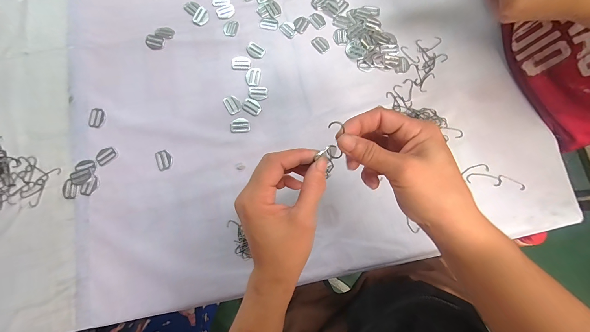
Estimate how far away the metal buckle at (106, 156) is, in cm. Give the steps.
Opposite edges: (97, 162), (115, 149)
Physical size: about 3.6 cm
Apparent size = sqrt((115 - 97)^2 + (162 - 149)^2) = 22 px
Focal length: about 260 px
Distance from the camera = focal length * physical size / apparent size = 260 * 3.6 / 22 = 42.5 cm
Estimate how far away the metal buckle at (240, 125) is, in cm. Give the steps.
Opposite edges: (230, 125), (250, 125)
Physical size: about 3.3 cm
Apparent size = 250 - 230 = 20 px
Distance from the camera = focal length * physical size / apparent size = 260 * 3.3 / 20 = 42.9 cm
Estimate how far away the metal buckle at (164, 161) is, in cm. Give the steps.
Opposite edges: (160, 150), (167, 169)
Physical size: about 3.2 cm
Apparent size = sqrt((167 - 160)^2 + (169 - 150)^2) = 20 px
Distance from the camera = focal length * physical size / apparent size = 260 * 3.2 / 20 = 41.6 cm
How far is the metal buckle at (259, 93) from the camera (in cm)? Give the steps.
Opposite edges: (248, 93), (268, 93)
Physical size: about 3.4 cm
Apparent size = 268 - 248 = 20 px
Distance from the camera = focal length * physical size / apparent size = 260 * 3.4 / 20 = 44.2 cm
